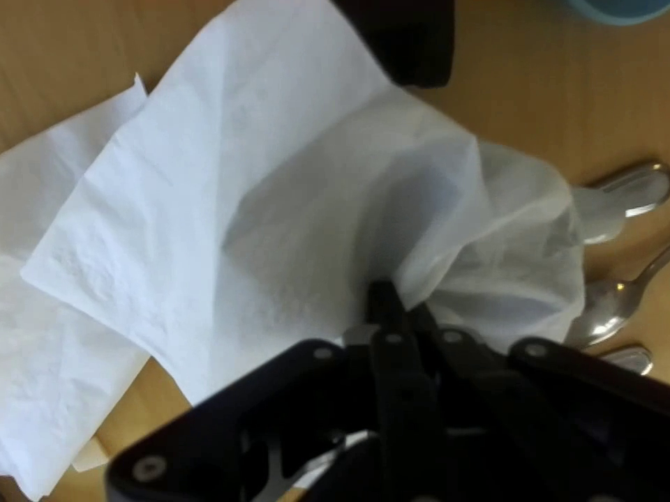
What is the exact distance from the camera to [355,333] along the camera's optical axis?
14.2cm

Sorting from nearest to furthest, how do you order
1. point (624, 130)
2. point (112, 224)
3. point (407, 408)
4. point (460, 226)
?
point (407, 408)
point (460, 226)
point (112, 224)
point (624, 130)

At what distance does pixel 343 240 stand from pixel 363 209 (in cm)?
1.2

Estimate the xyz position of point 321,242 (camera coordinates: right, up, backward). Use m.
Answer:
(-0.005, 0.003, -0.164)

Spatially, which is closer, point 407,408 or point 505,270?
point 407,408

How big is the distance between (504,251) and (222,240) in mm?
92

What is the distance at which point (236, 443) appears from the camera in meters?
0.091

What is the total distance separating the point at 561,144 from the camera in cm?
25.7

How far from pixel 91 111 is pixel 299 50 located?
0.109 m

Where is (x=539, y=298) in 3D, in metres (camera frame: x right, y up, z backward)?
(0.067, -0.016, -0.174)

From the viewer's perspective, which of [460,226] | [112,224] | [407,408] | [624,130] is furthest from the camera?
[624,130]

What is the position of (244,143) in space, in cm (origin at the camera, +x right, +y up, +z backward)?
(-2.8, 3.4, -15.9)

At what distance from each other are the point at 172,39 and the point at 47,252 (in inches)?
4.05

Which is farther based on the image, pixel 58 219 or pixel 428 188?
pixel 58 219

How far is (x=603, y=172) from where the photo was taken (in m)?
0.267

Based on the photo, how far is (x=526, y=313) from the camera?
0.173 meters

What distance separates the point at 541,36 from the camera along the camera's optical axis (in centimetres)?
23.7

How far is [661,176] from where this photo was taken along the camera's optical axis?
269mm

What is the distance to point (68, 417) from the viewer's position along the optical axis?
24.7 cm

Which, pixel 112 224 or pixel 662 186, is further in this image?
pixel 662 186

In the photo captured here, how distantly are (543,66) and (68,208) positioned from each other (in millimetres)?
218

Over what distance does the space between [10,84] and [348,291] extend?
0.540 ft

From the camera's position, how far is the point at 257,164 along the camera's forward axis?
0.159 metres
